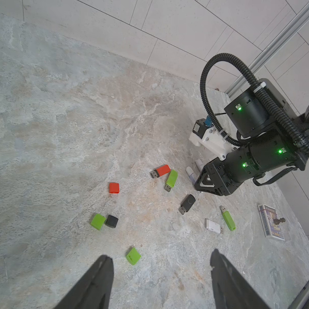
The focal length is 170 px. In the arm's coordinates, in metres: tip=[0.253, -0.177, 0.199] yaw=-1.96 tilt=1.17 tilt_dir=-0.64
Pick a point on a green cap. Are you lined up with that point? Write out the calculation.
Green cap: at (133, 256)
Going straight down, the gripper lands at: (91, 282)
Offset right in the picture ≈ 0.053 m
Offset up in the picture ≈ 0.032 m
Picture right, in the arm's axes = (cos(yaw), sin(yaw)) = (cos(-1.96), sin(-1.96)) = (-0.379, -0.925)
Picture up, in the arm's axes = (-sin(yaw), cos(yaw)) = (0.925, -0.379)
Move = offset right · picture right + offset up · picture up = 0.053 · (-0.379, -0.925) + 0.032 · (0.925, -0.379) = (0.010, -0.061) m
Target = tip + move = (0.253, -0.177) + (0.010, -0.061) = (0.263, -0.238) m
Distance to move = √(0.010² + (-0.061)²) = 0.062 m
Lined up (within 0.02 m)? 0.062 ≥ 0.02, so no
